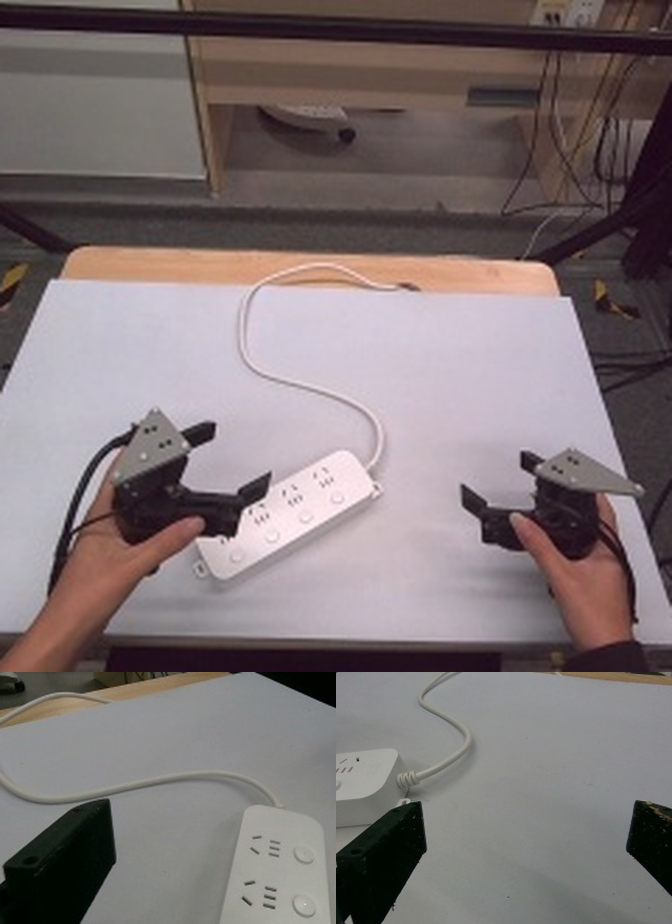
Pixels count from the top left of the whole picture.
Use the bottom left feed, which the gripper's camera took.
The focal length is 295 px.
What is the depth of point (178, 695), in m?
0.480
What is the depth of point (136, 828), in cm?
26.1
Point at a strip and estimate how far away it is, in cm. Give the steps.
Pixel: (277, 886)
Edge pixels: (229, 880), (327, 880)
Span in the image = 327 - 229 = 98 px
True span ≈ 6.9 cm
Depth = focal length * true span / span in the image = 295 * 6.9 / 98 = 20.8 cm
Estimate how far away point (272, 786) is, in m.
0.328
